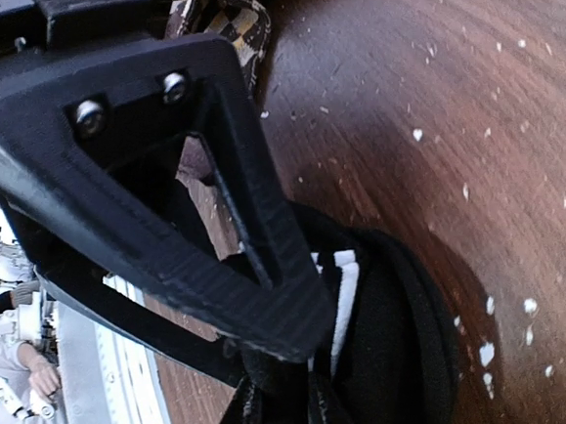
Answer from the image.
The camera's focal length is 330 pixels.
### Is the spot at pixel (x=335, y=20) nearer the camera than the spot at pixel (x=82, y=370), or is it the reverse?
the spot at pixel (x=335, y=20)

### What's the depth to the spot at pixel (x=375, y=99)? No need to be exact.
approximately 0.10 m

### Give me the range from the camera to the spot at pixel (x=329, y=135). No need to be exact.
approximately 0.11 m

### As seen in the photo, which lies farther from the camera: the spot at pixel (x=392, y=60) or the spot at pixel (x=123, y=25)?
the spot at pixel (x=392, y=60)

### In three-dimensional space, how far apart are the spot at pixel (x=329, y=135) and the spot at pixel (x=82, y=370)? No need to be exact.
approximately 0.44 m

